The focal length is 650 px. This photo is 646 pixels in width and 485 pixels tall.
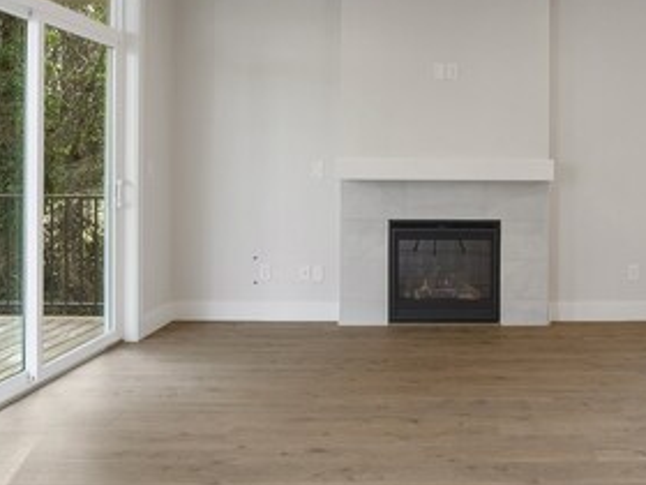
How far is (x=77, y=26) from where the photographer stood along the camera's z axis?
3.98 m

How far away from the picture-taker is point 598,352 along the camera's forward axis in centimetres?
400

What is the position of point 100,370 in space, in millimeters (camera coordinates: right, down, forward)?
(-1219, 704, 4198)

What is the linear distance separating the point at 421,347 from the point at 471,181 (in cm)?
126

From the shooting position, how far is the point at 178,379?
3924 mm

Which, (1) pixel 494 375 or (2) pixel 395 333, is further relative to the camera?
(2) pixel 395 333

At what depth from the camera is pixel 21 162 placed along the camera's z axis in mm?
3761

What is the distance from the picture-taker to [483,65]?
4616mm

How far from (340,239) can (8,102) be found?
2315mm

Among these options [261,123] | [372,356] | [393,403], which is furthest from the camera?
[261,123]

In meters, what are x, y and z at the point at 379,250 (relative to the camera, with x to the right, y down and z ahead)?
(0.45, 0.05, 4.92)

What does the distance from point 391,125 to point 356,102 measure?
0.31 meters

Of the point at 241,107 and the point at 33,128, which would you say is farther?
the point at 241,107

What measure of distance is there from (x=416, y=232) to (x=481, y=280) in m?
0.62

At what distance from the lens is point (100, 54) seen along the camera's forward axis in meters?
4.37

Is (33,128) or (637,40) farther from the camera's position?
(637,40)

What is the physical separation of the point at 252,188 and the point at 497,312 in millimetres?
2081

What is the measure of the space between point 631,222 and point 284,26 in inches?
121

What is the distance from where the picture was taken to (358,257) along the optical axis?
4.95 m

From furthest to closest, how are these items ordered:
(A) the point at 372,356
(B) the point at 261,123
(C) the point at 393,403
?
(B) the point at 261,123, (A) the point at 372,356, (C) the point at 393,403

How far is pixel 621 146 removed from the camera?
15.3 ft

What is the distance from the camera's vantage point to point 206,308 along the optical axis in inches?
209

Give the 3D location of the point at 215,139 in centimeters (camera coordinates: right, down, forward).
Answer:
(-78, -80, 518)
